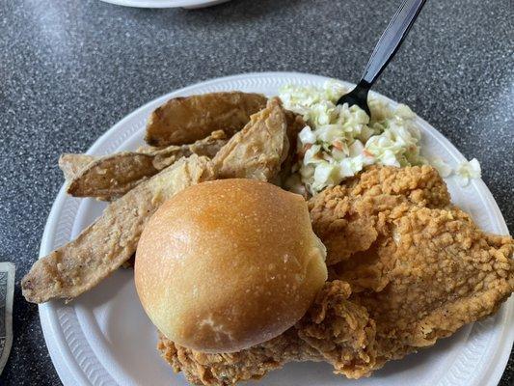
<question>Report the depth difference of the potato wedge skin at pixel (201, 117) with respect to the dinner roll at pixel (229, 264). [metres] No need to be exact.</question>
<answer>0.10 metres</answer>
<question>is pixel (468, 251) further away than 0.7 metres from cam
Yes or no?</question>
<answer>no</answer>
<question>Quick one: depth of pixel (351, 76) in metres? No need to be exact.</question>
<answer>0.54 metres</answer>
